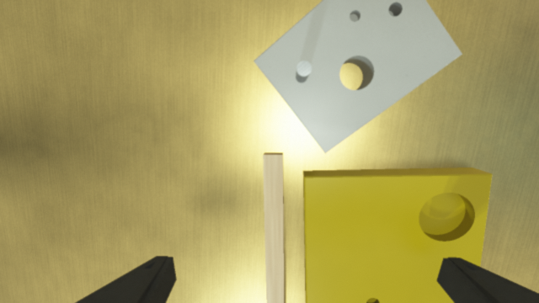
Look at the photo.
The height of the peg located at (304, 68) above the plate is 1.9 cm.
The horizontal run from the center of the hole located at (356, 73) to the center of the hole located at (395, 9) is 2.6 cm.
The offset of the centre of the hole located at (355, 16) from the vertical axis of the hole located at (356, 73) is 2.1 cm.
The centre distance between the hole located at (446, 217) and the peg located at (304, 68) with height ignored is 8.9 cm.
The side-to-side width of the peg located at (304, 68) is 0.5 cm.
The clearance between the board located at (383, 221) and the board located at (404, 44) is 1.1 cm.
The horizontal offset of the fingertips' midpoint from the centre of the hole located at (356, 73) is 8.1 cm.
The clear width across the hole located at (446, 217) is 2.3 cm.
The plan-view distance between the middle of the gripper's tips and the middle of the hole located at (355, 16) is 10.2 cm.
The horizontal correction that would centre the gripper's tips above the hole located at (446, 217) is 6.4 cm.
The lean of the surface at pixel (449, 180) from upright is 89 degrees.
